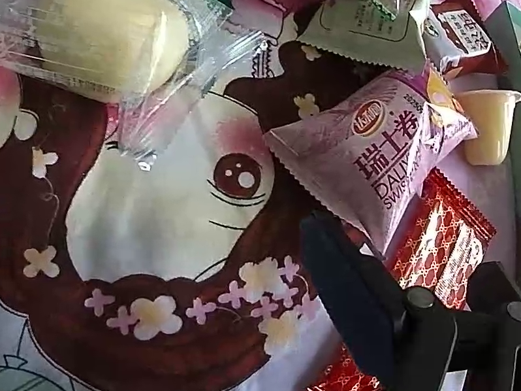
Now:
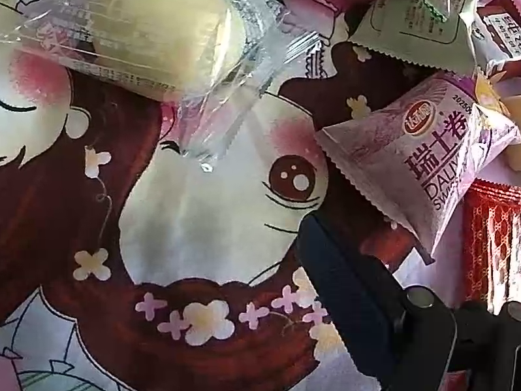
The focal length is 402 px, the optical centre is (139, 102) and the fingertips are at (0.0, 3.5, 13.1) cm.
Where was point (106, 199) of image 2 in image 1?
[53, 198]
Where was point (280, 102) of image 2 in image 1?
[226, 101]
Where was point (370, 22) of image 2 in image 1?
[320, 21]
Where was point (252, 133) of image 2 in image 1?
[199, 132]
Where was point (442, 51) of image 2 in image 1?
[392, 49]
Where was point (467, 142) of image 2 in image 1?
[418, 141]
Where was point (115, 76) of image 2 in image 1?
[59, 79]
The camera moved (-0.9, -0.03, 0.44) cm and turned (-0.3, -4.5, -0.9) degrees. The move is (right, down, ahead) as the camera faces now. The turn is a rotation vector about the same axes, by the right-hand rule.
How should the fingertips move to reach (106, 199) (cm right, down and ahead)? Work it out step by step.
Match in image 1: (53, 198)
Lens distortion: too large to triangulate
Estimated depth ≈ 13.7 cm
Right of the camera = (x − centre x) × depth ÷ focal length = (106 − 139) × 13.7 ÷ 402 = -1.1 cm
Down from the camera = (y − centre y) × depth ÷ focal length = (199 − 102) × 13.7 ÷ 402 = 3.3 cm
Offset = (right, down, depth) − fingertips = (-1.1, 3.3, 13.7) − (0.0, 3.5, 13.1) = (-1.1, -0.2, 0.6) cm
Would the fingertips close on that exact spot? maybe
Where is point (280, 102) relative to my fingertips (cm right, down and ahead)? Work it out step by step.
Match in image 1: (226, 101)
Lens distortion: too large to triangulate
Estimated depth ≈ 15.7 cm
Right of the camera ≈ 5.7 cm
Down from the camera ≈ 0.0 cm
Offset = (right, down, depth) − fingertips = (5.7, 0.0, 15.7) − (0.0, 3.5, 13.1) = (5.7, -3.5, 2.6) cm
Would the fingertips close on that exact spot? no
